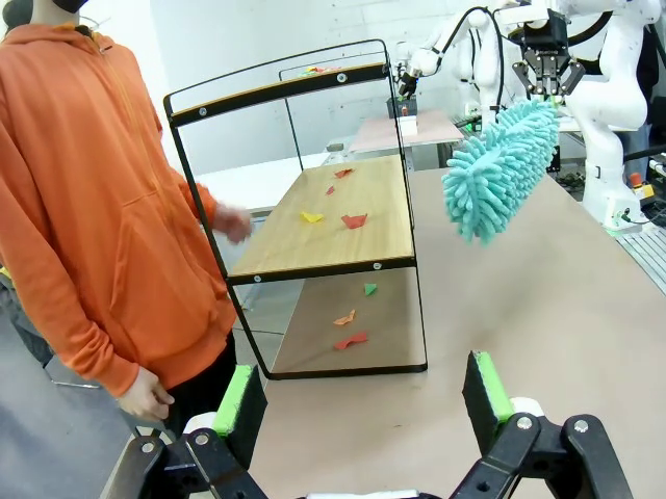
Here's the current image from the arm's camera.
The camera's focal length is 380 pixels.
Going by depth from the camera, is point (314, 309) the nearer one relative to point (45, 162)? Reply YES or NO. NO
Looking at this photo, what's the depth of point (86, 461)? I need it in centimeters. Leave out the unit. 129.6
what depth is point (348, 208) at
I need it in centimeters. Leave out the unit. 49.8
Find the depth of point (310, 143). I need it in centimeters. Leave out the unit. 349.8
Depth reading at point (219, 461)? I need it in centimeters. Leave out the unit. 8.5
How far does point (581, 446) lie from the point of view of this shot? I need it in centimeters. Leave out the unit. 7.4
